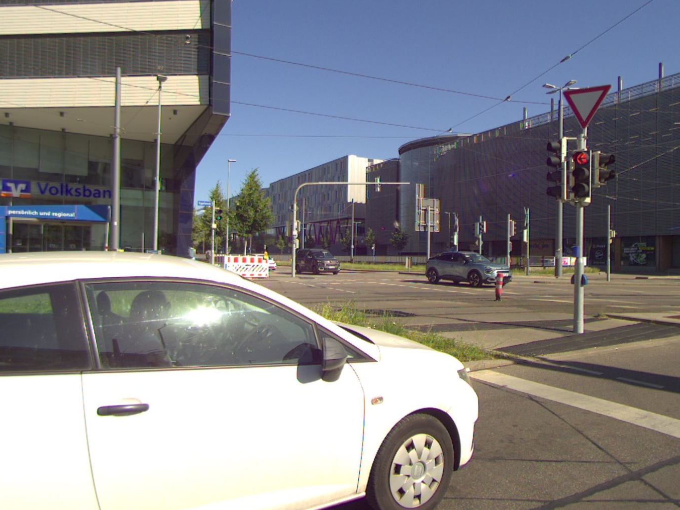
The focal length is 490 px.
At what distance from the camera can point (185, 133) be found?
3156cm

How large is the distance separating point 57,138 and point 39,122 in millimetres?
1338

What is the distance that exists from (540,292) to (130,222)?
29.9 metres

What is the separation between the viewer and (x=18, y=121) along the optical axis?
29.2 m

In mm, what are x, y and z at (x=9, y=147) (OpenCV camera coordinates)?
(-19664, -6164, 29363)

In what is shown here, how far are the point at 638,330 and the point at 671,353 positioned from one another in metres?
1.95

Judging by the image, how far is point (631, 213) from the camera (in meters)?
64.5

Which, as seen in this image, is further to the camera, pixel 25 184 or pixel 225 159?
pixel 225 159

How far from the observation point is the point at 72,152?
102 ft

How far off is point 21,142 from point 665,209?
66780 millimetres

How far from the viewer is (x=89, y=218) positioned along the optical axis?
31289mm

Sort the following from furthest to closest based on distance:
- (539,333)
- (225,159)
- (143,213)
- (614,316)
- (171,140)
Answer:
(225,159) > (143,213) > (171,140) > (614,316) > (539,333)

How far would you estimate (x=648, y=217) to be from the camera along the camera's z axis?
6270 centimetres

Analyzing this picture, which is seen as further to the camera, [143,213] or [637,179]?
[637,179]

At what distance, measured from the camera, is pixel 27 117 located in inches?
1106

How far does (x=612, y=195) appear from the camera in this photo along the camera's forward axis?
219ft

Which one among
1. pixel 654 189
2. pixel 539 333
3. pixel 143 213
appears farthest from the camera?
pixel 654 189

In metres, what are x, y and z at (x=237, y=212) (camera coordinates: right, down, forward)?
(-7.46, -2.98, 36.09)

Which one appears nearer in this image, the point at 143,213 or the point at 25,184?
the point at 25,184

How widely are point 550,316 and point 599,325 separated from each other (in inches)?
53.5

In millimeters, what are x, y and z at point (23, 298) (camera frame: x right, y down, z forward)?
(-1310, 171, 2049)

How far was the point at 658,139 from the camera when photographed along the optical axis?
61.5 metres

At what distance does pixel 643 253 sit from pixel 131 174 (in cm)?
6118
